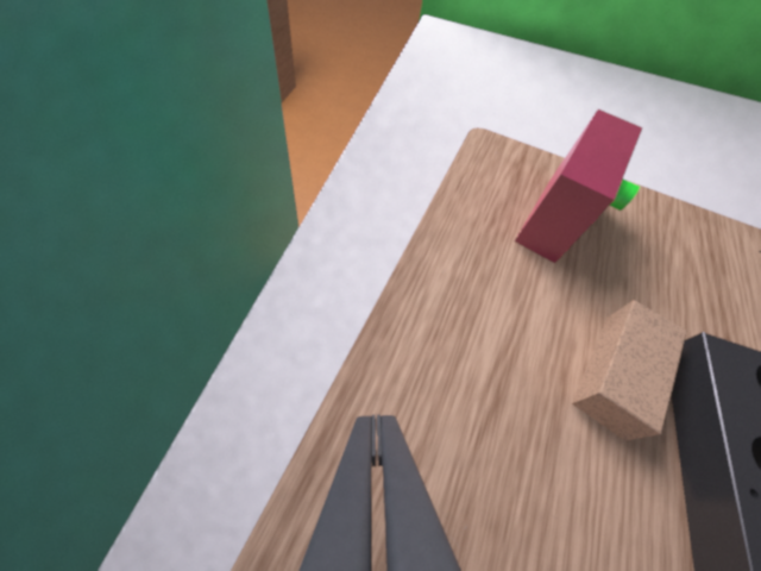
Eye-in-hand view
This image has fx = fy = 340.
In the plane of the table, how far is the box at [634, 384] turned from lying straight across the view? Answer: roughly 53°
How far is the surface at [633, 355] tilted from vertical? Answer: roughly 90°
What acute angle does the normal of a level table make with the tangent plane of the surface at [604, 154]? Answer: roughly 90°
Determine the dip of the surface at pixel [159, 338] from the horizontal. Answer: roughly 90°
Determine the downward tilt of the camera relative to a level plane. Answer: roughly 58°
